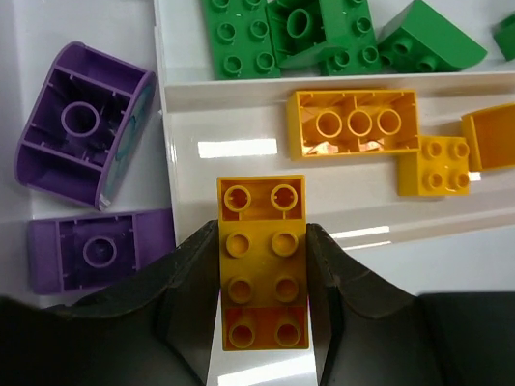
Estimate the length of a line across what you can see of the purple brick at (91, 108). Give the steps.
Real size ≈ 6.1 cm
Edge pixels: (57, 195), (112, 57)
Apparent size = sqrt((112 - 57)^2 + (195 - 57)^2) = 149 px
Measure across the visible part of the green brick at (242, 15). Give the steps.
Real size ≈ 3.0 cm
Edge pixels: (205, 22), (265, 12)
Apparent size = sqrt((265 - 205)^2 + (22 - 12)^2) = 61 px
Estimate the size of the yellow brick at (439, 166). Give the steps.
Real size ≈ 3.6 cm
Edge pixels: (398, 166), (468, 166)
Apparent size = 468 - 398 = 70 px
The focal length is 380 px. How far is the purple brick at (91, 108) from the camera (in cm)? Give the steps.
Depth = focal length * real size / apparent size = 380 * 6.1 / 149 = 15.6 cm
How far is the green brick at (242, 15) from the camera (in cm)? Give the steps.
Depth = focal length * real size / apparent size = 380 * 3.0 / 61 = 18.7 cm
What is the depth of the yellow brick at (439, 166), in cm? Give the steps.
Depth = focal length * real size / apparent size = 380 * 3.6 / 70 = 19.5 cm
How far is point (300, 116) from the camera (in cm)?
18.3
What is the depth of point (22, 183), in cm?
14.4
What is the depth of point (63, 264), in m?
0.15
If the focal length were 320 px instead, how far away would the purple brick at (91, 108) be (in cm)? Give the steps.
Depth = focal length * real size / apparent size = 320 * 6.1 / 149 = 13.1 cm
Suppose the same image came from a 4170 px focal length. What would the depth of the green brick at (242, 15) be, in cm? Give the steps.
Depth = focal length * real size / apparent size = 4170 * 3.0 / 61 = 205.1 cm
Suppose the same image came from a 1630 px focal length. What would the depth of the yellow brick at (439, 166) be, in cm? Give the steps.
Depth = focal length * real size / apparent size = 1630 * 3.6 / 70 = 83.8 cm
